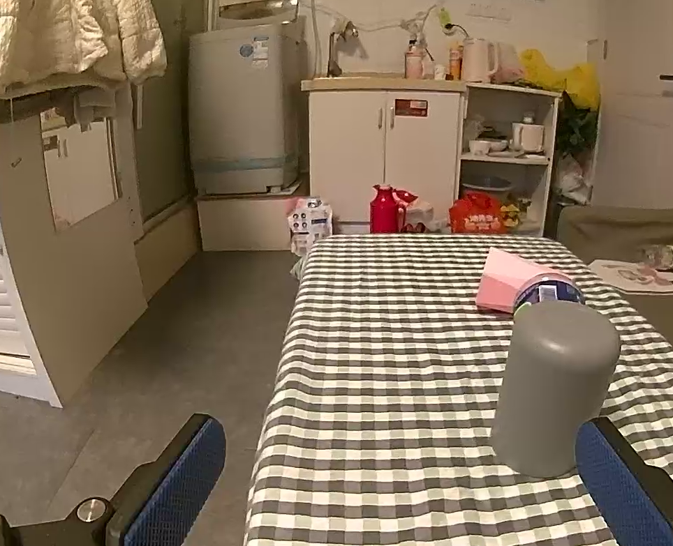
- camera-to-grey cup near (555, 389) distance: 0.21 m.
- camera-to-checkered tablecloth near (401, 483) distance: 0.25 m.
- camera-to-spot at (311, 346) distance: 0.39 m.
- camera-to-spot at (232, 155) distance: 1.92 m.
